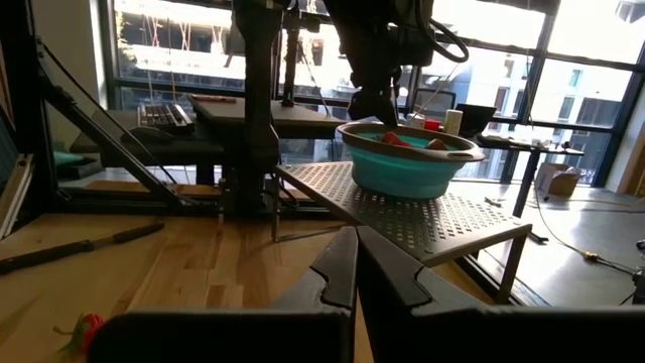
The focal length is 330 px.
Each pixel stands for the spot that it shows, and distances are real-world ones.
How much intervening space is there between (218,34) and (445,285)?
3.474 meters

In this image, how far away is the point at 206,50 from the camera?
10.106 feet

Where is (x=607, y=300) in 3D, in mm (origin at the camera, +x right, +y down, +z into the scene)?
(1730, 750, 2010)

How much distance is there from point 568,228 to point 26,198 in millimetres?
3854

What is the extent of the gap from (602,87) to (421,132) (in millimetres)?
4553

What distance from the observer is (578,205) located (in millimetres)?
3836

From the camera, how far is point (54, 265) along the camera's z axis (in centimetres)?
44.2

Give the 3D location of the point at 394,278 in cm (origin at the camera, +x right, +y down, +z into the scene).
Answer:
(1.4, 2.1, 6.9)

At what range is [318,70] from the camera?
10.720 feet

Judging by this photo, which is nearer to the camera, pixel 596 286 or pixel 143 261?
pixel 143 261

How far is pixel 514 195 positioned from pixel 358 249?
4.047 meters

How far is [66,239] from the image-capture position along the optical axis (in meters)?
0.507

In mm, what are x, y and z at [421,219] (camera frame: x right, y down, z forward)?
(111, 46, 390)

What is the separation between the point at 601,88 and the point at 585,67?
0.363 meters

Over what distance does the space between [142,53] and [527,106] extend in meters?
4.066

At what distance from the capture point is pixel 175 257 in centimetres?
49.8

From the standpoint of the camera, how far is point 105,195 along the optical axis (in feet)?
2.091

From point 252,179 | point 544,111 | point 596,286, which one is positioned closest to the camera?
point 252,179

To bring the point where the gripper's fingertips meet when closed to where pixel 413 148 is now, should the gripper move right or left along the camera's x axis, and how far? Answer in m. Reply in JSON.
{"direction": "right", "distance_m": 0.089}

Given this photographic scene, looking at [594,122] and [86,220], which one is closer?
[86,220]

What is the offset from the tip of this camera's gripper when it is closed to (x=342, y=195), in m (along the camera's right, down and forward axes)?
(0.007, 0.001, 0.327)

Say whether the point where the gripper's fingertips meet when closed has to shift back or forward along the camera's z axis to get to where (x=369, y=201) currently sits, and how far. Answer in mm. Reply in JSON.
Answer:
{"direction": "forward", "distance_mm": 317}

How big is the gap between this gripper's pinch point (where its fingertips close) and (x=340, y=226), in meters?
0.572

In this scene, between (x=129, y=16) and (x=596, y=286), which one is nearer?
(x=596, y=286)

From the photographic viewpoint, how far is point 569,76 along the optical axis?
367.8 cm

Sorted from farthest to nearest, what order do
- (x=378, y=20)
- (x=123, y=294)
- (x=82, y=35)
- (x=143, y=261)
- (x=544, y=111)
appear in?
(x=544, y=111)
(x=82, y=35)
(x=143, y=261)
(x=123, y=294)
(x=378, y=20)

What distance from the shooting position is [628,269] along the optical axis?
95.78 inches
